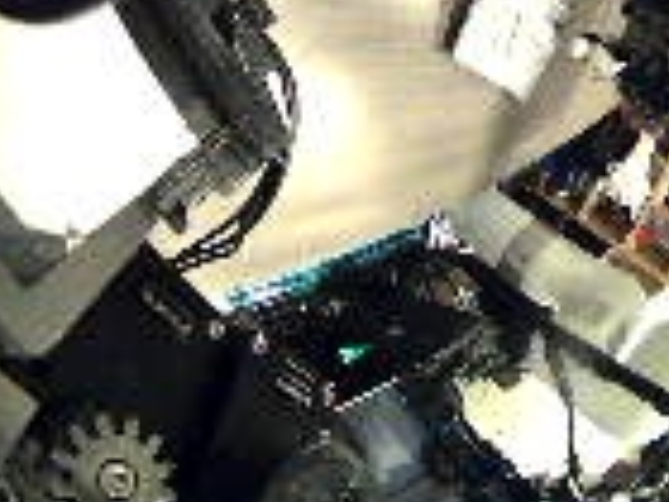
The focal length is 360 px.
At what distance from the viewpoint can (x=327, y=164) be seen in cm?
26.5

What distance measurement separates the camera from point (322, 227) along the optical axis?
0.314 meters

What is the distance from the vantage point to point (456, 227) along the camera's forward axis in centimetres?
55.5

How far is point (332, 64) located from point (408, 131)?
102mm

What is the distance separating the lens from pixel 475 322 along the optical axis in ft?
1.817

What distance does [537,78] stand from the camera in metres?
0.331

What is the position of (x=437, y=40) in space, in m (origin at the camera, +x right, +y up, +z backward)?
(0.079, 0.149, -0.229)

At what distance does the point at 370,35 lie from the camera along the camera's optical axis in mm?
201

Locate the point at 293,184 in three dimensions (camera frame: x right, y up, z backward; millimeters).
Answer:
(-30, 47, -263)

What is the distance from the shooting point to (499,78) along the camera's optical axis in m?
0.280

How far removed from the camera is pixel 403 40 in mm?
216

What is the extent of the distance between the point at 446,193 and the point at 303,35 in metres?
0.250

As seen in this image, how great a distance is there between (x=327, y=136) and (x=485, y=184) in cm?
24.7

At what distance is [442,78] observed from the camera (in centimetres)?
25.9

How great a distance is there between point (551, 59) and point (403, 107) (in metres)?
0.219

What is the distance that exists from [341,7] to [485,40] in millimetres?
130

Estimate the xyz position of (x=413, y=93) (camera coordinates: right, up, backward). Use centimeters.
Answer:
(6.2, 11.6, -25.5)
